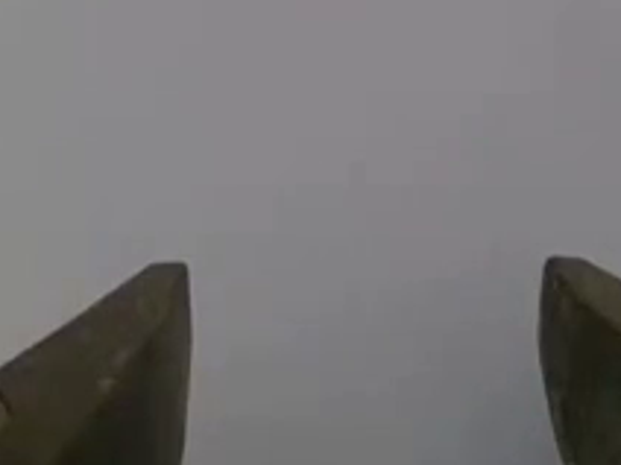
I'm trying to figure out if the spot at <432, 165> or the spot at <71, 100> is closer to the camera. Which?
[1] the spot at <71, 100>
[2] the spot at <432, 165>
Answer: 2
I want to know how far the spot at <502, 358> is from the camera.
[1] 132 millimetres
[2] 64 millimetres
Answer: 1
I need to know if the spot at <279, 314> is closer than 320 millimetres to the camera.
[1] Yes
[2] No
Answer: 1
